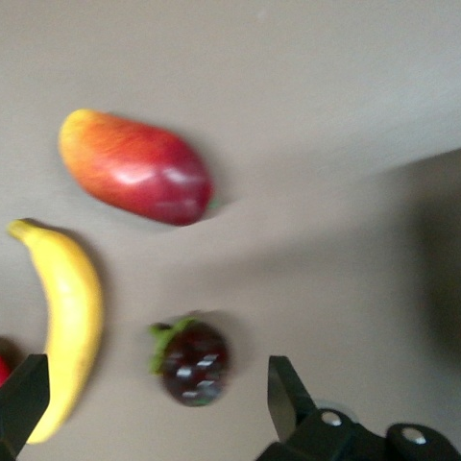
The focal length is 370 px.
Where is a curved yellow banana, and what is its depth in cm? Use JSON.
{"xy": [68, 276], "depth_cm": 28.5}
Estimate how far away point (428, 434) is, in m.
0.10
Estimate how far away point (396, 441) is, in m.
0.09
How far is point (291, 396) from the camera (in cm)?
11.9
